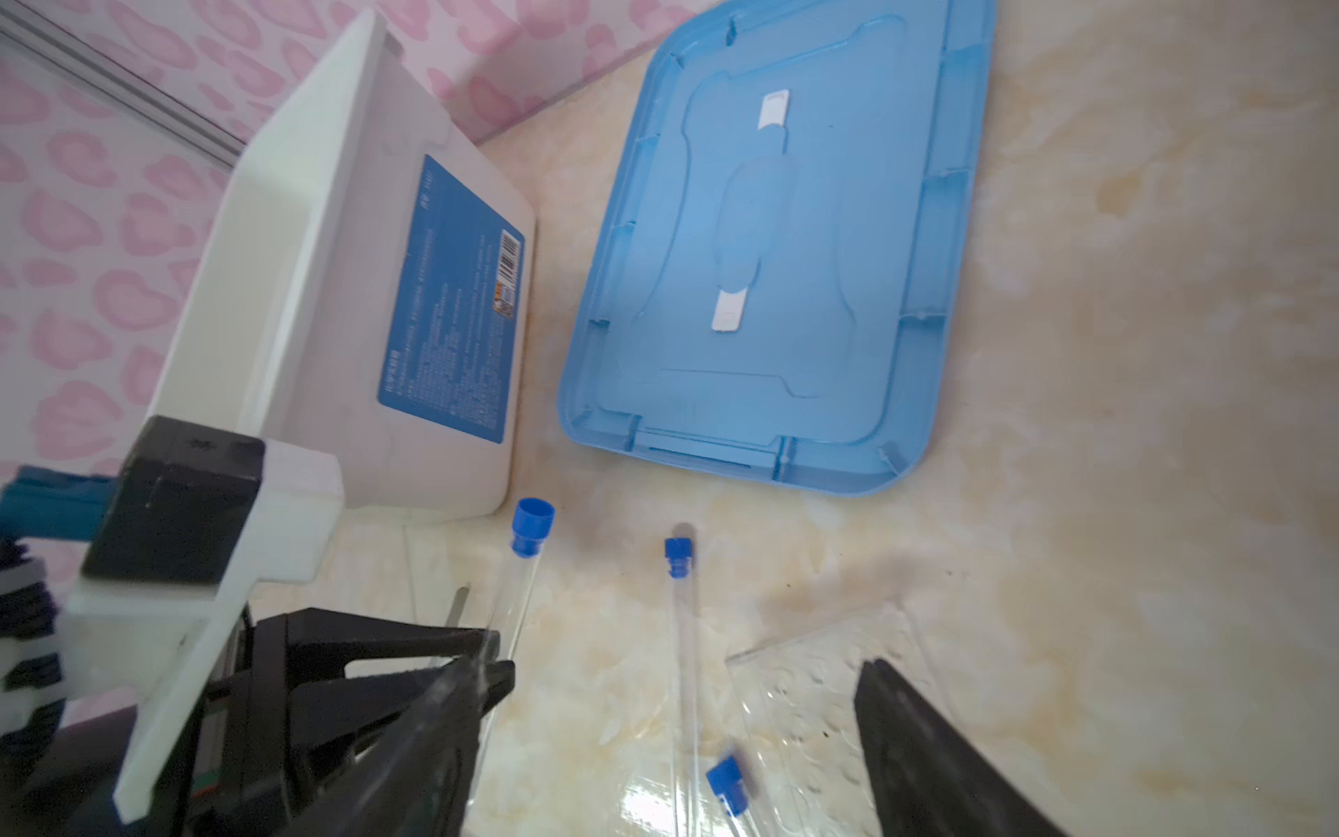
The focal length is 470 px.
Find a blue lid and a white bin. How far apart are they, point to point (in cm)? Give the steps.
Blue lid: pixel (760, 338), depth ≈ 28.1 cm
White bin: pixel (351, 329), depth ≈ 27.1 cm
Difference across the image ≈ 23.9 cm
Depth difference = 28.1 − 27.1 = 1.0 cm
Straight-line distance = √(difference across the image² + depth difference²) = √(23.9² + 1.0²) = 23.9 cm
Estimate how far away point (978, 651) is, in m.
0.194
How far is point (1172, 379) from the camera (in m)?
0.184
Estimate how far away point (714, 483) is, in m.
0.278
